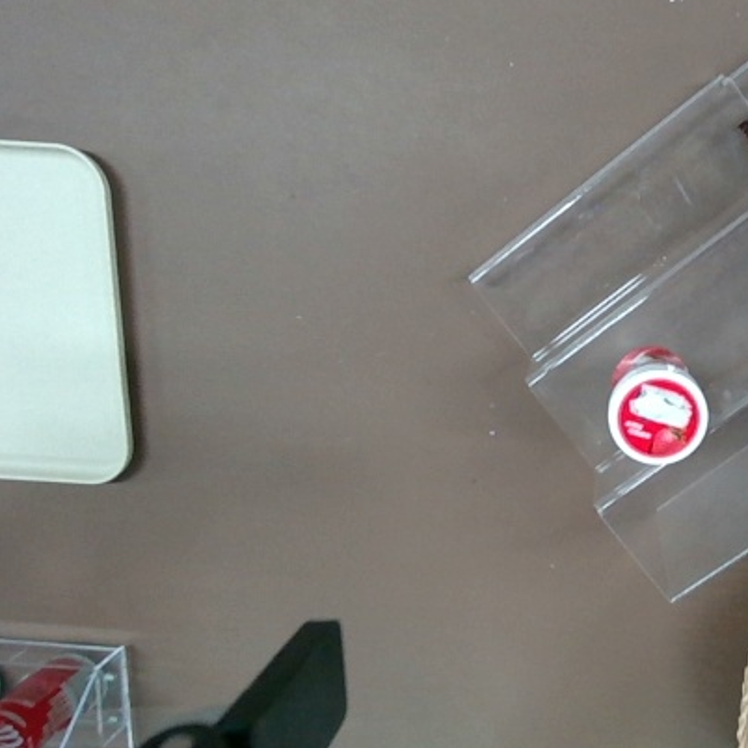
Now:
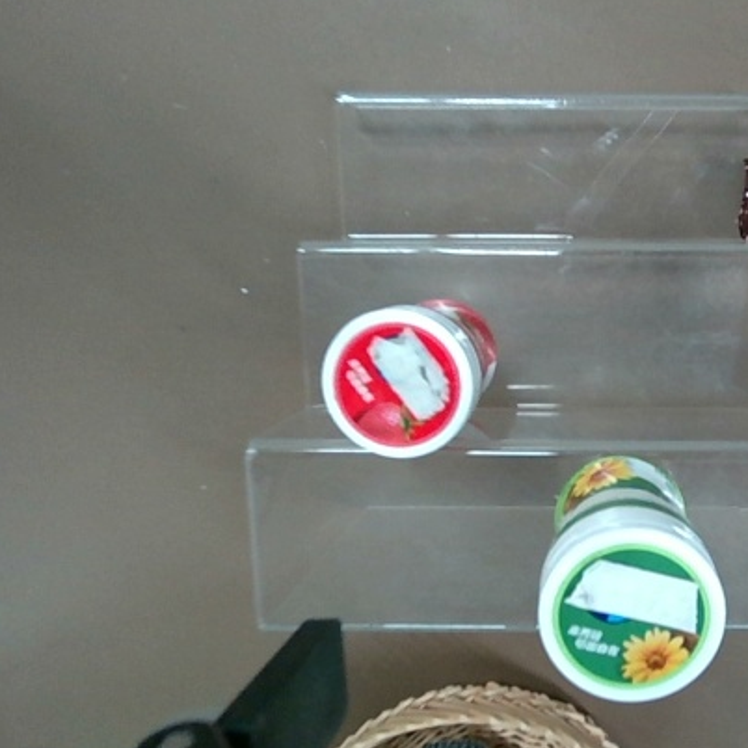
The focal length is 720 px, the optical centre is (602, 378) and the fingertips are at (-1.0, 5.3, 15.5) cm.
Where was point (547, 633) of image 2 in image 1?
out of view
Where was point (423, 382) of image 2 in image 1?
[671, 406]
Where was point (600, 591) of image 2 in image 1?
out of view
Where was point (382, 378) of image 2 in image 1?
[648, 420]
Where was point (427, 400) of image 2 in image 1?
[680, 415]
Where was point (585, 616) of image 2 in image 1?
out of view
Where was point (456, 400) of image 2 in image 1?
[695, 403]
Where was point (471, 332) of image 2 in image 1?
[665, 359]
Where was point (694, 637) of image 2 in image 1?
out of view
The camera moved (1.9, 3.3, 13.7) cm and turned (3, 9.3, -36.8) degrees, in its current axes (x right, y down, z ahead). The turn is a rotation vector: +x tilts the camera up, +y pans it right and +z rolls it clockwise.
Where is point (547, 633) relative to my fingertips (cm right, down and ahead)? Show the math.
Same point in image 1: out of view, so can't triangulate
Estimated depth ≈ 20.7 cm
Right of the camera = (x - centre x) × depth / focal length = (547 - 602) × 20.7 / 720 = -1.6 cm
Down from the camera = (y - centre y) × depth / focal length = (633 - 378) × 20.7 / 720 = 7.3 cm
Offset = (right, down, depth) - fingertips = (-1.6, 7.3, 20.7) - (-1.0, 5.3, 15.5) = (-0.6, 2.0, 5.2) cm
Between the fingers? no
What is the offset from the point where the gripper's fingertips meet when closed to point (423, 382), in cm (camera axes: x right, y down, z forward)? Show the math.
Same point in image 1: (671, 406)
Lens distortion: small
With the camera's turn undone = (671, 406) rotated by (-3, -9.3, 36.8) degrees = (519, 441)
Disparity in x = 519 - 423 = 96 px
Pixels from centre = 519 - 602 = -83 px
Depth = (focal length × move right - pixels from centre × move ahead) / disparity = (720 × 1.9 - (-83) × 13.7) / 96 = (1368 - (-1137.1)) / 96 = 2505.1 / 96 = 26.1 cm
Right of the camera = (x - centre x) × depth / focal length = (423 - 602) × 26.1 / 720 = -6.5 cm
Down from the camera = (y - centre y) × depth / focal length = (382 - 378) × 26.1 / 720 = 0.1 cm
Offset = (right, down, depth) - fingertips = (-6.5, 0.1, 26.1) - (-1.0, 5.3, 15.5) = (-5.5, -5.2, 10.6) cm
Between the fingers? no
